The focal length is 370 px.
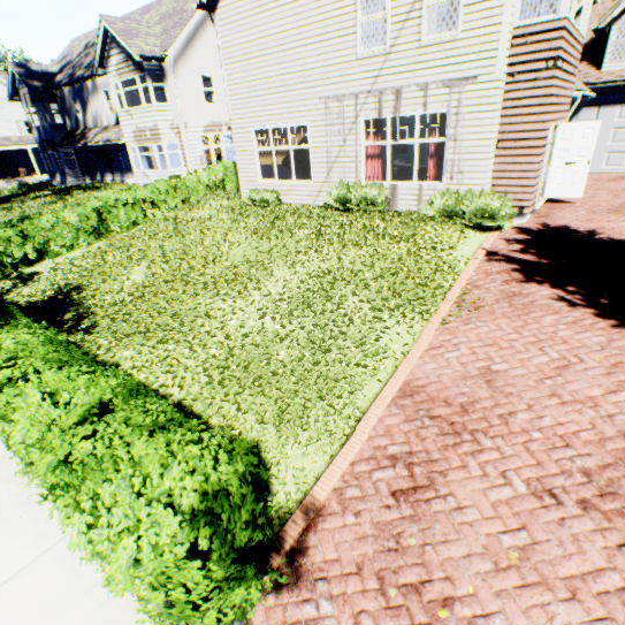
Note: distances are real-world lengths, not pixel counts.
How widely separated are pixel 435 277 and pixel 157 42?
2269cm

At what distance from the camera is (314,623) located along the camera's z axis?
3358mm

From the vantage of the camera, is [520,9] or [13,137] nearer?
[520,9]

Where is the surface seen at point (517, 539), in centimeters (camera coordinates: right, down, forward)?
(211, 234, 371)

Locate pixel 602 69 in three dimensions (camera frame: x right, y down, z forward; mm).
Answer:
(12013, -10023, 15548)

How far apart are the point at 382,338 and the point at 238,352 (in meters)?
2.76

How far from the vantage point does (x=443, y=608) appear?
10.8 ft

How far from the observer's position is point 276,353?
6.89 metres

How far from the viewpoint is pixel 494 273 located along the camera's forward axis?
8453mm

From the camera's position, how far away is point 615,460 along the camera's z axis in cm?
426

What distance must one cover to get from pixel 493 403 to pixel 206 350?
16.8ft

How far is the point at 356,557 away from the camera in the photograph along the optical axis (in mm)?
3786

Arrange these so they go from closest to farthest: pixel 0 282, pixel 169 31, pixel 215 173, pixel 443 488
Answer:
pixel 443 488 → pixel 0 282 → pixel 215 173 → pixel 169 31

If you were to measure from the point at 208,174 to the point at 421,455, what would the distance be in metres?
17.8

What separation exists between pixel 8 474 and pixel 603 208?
51.8 feet

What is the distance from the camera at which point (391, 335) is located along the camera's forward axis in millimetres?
6997

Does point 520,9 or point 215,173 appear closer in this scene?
point 520,9

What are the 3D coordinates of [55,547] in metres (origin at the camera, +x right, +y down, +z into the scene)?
(-2.93, 2.69, 4.13)

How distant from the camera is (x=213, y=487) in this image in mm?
2720

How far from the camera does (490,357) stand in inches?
239

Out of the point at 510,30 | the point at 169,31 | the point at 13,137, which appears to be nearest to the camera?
the point at 510,30

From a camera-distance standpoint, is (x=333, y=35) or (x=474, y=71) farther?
(x=333, y=35)

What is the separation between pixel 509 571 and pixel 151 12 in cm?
3447
